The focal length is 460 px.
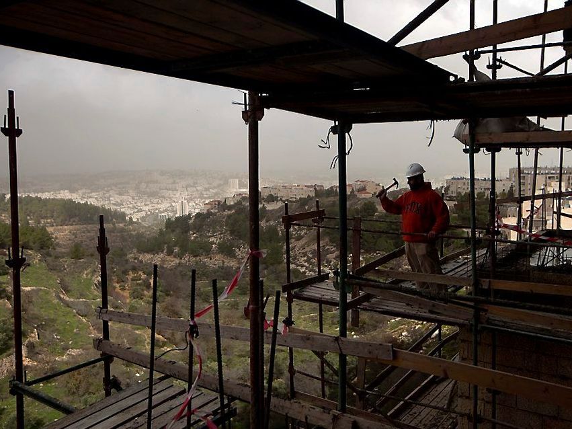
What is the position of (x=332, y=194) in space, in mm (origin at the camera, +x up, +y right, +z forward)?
(2048, 4810, 47200)

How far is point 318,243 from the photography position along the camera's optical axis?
28.5 ft

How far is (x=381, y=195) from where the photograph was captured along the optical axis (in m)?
5.64

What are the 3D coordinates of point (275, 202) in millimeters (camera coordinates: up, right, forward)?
(1316, -1058, 48528)

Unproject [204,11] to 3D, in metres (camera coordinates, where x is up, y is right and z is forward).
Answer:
(0.79, -0.32, 1.80)

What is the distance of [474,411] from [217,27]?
4103 mm

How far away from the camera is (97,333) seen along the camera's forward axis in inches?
797

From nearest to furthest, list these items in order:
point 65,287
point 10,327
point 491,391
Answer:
point 491,391 < point 10,327 < point 65,287

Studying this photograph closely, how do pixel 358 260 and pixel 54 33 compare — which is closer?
pixel 54 33

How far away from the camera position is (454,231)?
85.9 ft

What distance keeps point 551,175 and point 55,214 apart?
4386 centimetres

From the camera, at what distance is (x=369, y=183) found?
48.3m

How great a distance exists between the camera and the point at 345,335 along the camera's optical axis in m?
3.91

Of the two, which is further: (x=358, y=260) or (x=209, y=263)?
(x=209, y=263)

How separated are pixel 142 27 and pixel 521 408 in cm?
582

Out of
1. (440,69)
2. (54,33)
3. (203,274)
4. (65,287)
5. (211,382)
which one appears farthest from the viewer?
(203,274)

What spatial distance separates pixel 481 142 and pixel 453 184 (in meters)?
44.9

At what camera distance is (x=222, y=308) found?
22.9 meters

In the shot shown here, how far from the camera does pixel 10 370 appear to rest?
1591 cm

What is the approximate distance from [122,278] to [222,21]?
28.5 metres

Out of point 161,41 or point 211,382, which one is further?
point 211,382

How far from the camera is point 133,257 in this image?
35.3 meters

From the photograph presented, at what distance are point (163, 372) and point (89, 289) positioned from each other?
75.7ft
